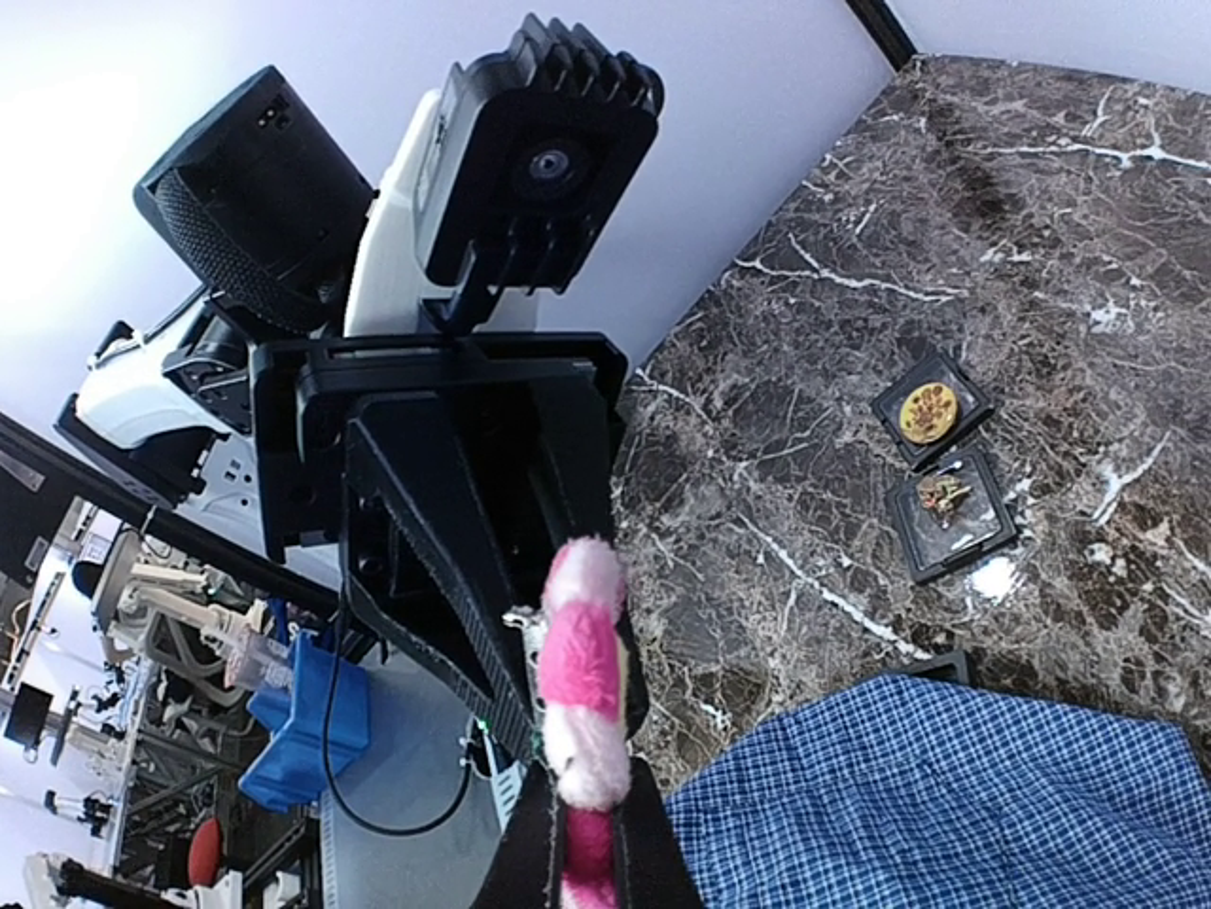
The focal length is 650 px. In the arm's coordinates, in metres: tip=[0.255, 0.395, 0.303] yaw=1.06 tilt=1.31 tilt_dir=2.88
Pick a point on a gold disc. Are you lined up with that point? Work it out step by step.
Gold disc: pixel (931, 408)
Where the gripper would land if lowered straight down: (939, 846)
Offset right in the picture: about 0.061 m
Offset up in the picture: about 0.263 m
Picture right, in the arm's axes = (cos(yaw), sin(yaw)) = (cos(1.06), sin(1.06)) = (0.489, 0.872)
Picture up, in the arm's axes = (-sin(yaw), cos(yaw)) = (-0.872, 0.489)
Move = offset right * picture right + offset up * picture up = 0.061 * (0.489, 0.872) + 0.263 * (-0.872, 0.489) = (-0.200, 0.182) m
Goal = tip + move = (0.255, 0.395) + (-0.200, 0.182) = (0.055, 0.577) m
Length of the move = sqrt((-0.200)^2 + 0.182^2) = 0.270 m
Lined up (within 0.02 m)? 0.270 >= 0.02, so no
